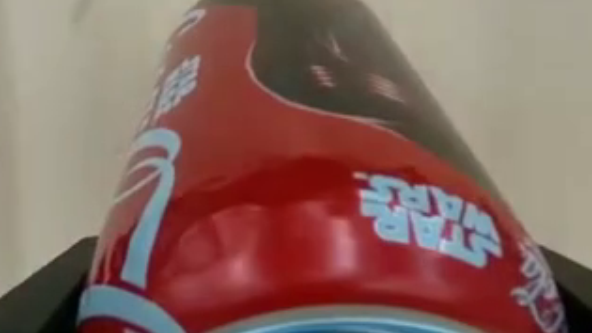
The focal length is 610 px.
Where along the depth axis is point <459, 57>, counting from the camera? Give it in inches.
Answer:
I'd say 9.1 inches.
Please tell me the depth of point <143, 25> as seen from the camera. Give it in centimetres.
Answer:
I'd say 21.5 centimetres.
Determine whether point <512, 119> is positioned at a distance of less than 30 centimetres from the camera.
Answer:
yep
